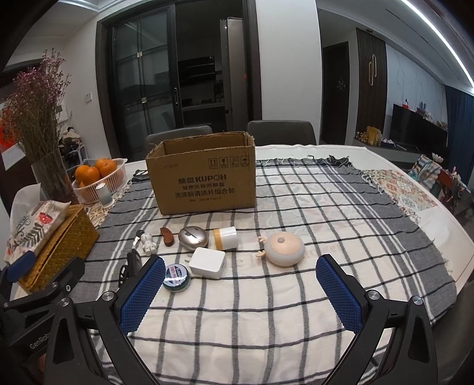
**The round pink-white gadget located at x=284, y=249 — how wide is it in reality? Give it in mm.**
Around 71 millimeters

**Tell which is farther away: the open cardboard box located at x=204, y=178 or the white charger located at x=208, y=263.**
The open cardboard box

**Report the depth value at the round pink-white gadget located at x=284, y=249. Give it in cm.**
Around 28.5 centimeters

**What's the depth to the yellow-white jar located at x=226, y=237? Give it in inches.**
Around 12.2 inches

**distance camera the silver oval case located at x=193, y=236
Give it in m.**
Around 0.323 meters

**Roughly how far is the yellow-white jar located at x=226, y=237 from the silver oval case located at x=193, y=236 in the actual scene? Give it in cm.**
Around 6.4 centimeters

